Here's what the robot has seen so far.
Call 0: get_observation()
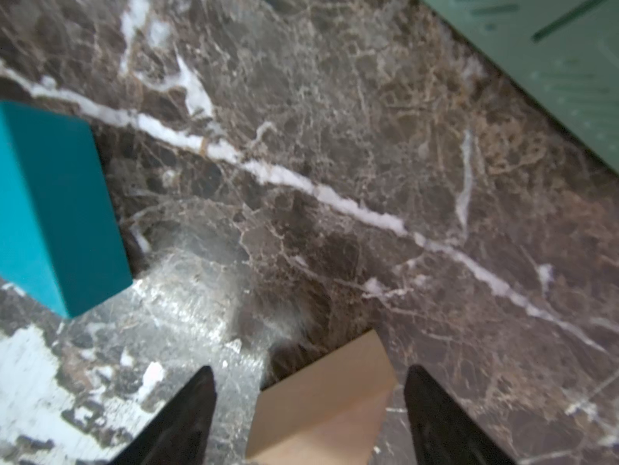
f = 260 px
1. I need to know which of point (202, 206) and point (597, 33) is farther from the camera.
point (202, 206)
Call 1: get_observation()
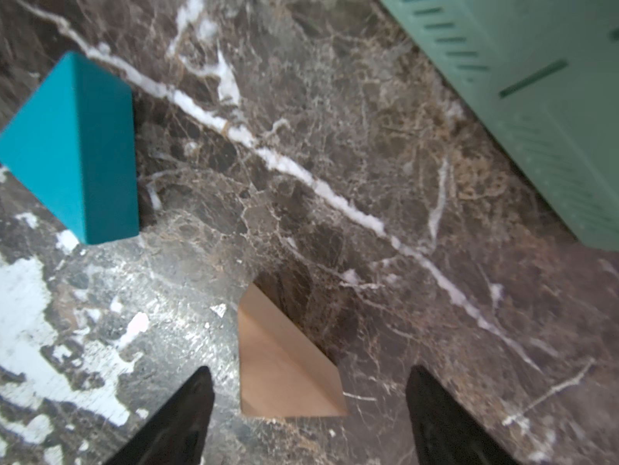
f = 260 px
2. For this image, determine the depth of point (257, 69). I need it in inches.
4.4 inches
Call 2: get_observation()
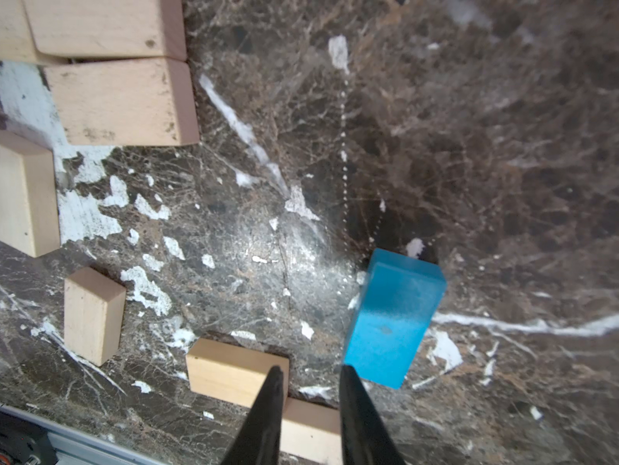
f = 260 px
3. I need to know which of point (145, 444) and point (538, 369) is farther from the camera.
point (145, 444)
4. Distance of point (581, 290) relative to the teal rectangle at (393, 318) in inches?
3.0 inches
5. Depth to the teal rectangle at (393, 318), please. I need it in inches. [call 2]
4.5 inches
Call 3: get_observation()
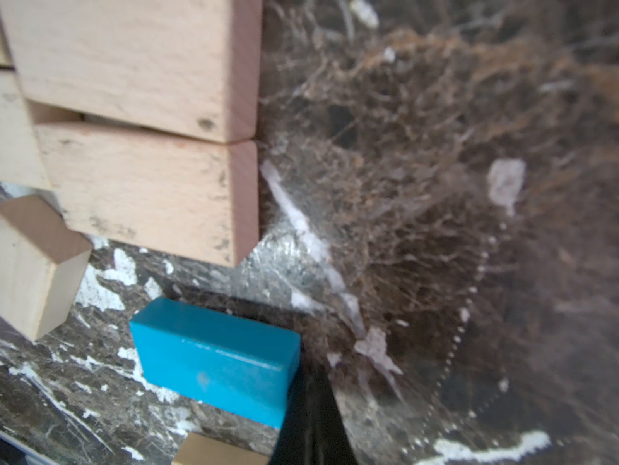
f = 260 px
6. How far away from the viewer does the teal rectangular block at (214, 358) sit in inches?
3.3 inches
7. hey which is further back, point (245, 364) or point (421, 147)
point (245, 364)
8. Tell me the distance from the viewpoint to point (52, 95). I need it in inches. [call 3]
2.6 inches
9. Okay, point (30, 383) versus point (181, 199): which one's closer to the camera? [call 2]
point (181, 199)
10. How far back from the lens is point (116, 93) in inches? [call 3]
2.3 inches
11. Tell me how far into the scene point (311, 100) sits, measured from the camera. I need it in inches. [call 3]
2.5 inches
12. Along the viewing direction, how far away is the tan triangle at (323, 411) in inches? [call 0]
3.6 inches
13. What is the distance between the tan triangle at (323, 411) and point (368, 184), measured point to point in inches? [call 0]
3.1 inches
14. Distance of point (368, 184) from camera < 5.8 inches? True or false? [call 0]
true
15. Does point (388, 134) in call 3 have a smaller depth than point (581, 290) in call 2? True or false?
true
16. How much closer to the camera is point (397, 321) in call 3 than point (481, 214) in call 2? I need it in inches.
1.1 inches
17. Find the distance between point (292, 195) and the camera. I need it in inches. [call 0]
4.0 inches
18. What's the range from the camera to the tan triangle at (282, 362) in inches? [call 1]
3.8 inches
